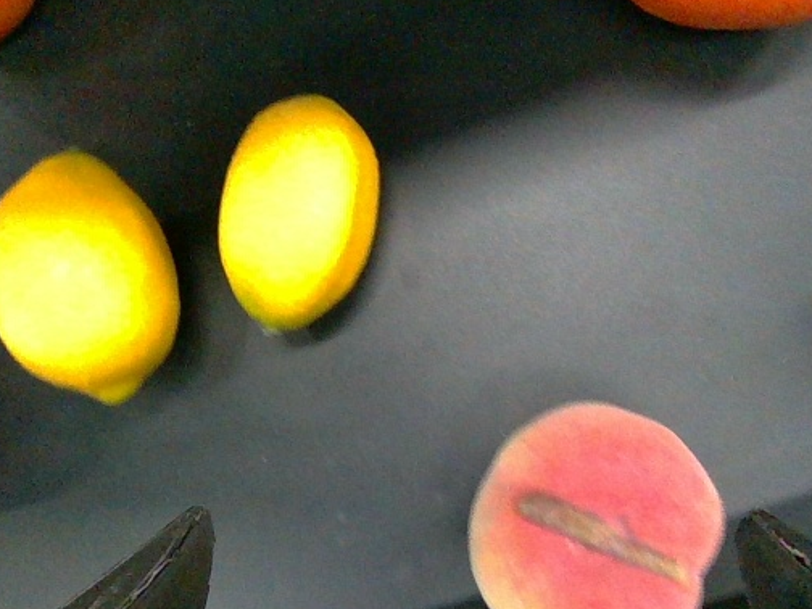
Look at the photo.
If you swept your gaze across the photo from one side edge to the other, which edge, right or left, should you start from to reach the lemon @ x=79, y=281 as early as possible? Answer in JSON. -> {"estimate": "left"}
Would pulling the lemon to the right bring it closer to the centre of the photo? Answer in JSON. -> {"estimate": "yes"}
